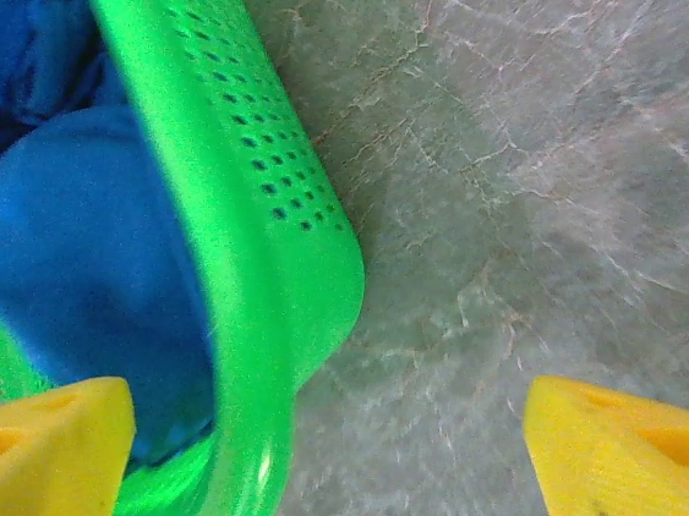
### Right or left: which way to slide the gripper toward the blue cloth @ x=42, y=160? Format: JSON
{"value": "left"}

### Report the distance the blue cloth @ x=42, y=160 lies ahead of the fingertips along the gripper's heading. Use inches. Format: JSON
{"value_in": 3.3}

